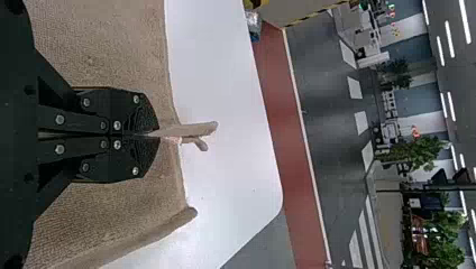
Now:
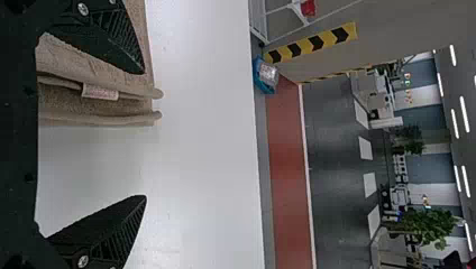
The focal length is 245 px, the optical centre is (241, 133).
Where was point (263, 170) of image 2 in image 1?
hidden
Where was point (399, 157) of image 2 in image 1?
[387, 93]
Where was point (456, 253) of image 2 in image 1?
[442, 170]
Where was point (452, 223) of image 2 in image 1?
[439, 147]
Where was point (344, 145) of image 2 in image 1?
[334, 87]
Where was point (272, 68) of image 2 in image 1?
[253, 14]
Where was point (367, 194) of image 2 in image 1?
[360, 131]
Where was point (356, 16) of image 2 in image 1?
out of view
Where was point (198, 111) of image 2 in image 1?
[205, 27]
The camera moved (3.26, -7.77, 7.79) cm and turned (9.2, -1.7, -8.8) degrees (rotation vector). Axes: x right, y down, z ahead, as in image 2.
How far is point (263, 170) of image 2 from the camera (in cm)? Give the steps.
In image 1: hidden, so can't triangulate
Depth by eye ≈ 213.4 cm
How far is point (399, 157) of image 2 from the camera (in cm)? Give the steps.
In image 1: (387, 93)
Lens distortion: small
With the camera's turn undone = (387, 93) rotated by (-9.2, 1.7, 8.8) degrees = (398, 156)
Parallax in x = 398 - 399 = -1 px, too small to triangulate
Depth by eye ≈ 1195.6 cm
